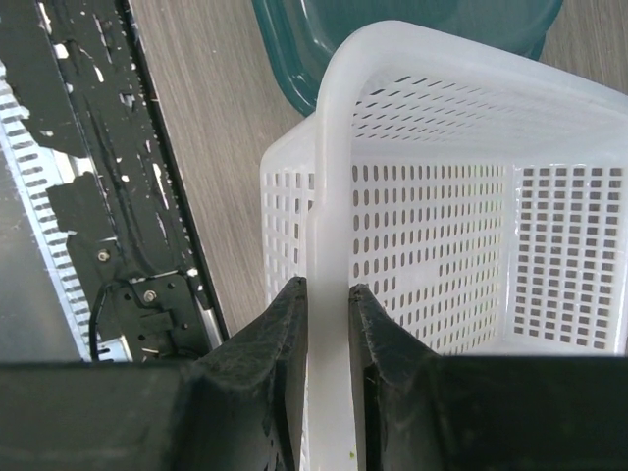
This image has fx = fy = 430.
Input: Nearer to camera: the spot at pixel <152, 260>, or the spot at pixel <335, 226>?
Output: The spot at pixel <335, 226>
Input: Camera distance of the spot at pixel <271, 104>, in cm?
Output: 37.8 centimetres
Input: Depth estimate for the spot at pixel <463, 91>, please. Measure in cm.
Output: 18.0 centimetres
